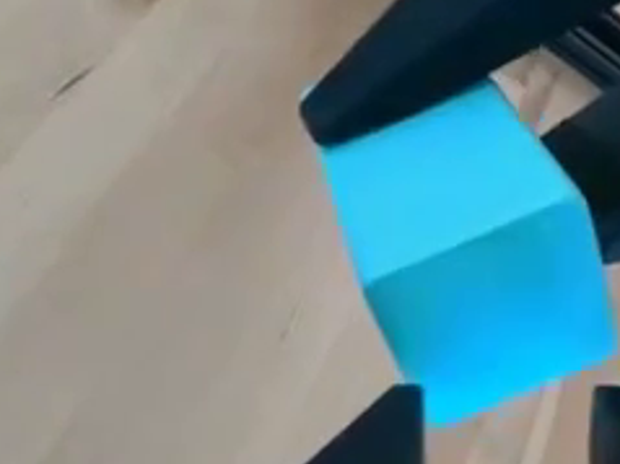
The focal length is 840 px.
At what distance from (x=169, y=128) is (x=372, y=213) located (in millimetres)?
383

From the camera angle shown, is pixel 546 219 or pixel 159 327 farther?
pixel 159 327

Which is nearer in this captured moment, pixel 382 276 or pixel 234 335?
pixel 382 276

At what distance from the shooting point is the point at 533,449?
1.579ft

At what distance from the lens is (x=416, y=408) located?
100 millimetres

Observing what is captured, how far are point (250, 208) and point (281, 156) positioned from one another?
1.76 inches

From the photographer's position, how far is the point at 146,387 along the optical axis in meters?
0.41

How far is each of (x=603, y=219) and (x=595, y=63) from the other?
22.59 inches

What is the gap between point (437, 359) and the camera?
4.60 inches

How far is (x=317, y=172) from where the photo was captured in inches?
20.54

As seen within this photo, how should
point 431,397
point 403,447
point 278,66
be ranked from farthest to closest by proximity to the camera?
point 278,66 → point 431,397 → point 403,447

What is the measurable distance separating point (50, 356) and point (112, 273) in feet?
0.18

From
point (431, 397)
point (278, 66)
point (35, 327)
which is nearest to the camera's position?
point (431, 397)

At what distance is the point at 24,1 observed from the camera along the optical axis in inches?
19.54

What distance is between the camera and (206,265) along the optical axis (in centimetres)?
45.8

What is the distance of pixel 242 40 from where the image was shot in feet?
1.80

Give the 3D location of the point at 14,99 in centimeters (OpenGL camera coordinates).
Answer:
(-15.1, 6.7, -46.3)

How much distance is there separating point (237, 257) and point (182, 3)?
0.574ft

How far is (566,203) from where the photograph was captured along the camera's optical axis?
0.11 m

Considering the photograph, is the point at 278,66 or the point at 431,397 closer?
the point at 431,397

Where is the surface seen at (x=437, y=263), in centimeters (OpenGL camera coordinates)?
(1.7, -0.4, -11.2)

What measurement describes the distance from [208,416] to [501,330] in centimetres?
32.0

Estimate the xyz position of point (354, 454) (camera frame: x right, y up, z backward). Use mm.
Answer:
(5, -23, -84)
